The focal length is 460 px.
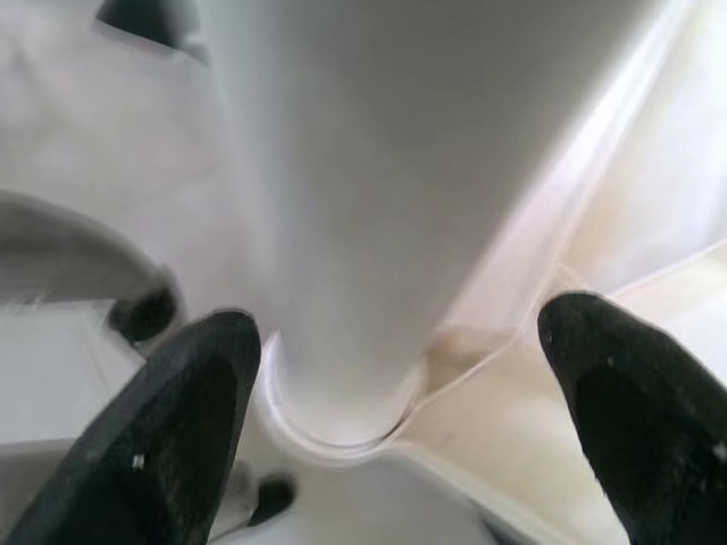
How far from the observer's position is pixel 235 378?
0.279ft

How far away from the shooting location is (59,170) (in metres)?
0.810

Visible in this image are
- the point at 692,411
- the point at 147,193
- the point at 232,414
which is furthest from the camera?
the point at 147,193

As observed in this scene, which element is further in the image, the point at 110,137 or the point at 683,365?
the point at 110,137

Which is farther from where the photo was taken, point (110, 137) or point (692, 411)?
point (110, 137)

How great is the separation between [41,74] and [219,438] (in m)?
1.065

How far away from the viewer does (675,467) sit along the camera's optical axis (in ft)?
0.207

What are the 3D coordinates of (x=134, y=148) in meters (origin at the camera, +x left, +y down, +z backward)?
(0.429, -0.225, -0.844)

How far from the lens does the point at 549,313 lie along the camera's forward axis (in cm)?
9.8

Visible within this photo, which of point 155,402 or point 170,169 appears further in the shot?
point 170,169

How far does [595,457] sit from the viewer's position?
84mm

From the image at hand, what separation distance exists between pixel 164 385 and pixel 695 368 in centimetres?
7.8

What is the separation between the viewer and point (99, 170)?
2.695ft

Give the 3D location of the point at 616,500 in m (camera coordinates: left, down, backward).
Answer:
(-0.043, 0.039, -0.078)

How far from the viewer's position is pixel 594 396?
81 mm

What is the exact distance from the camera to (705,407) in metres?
0.061

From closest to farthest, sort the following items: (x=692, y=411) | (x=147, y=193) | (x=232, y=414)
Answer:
(x=692, y=411) < (x=232, y=414) < (x=147, y=193)

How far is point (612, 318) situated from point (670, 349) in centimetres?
1.2

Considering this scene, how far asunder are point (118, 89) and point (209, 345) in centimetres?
97.6

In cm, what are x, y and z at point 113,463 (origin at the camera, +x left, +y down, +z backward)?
(3.2, 2.4, -5.7)

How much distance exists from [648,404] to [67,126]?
1026 millimetres

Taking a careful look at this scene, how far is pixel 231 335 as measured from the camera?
0.084 m
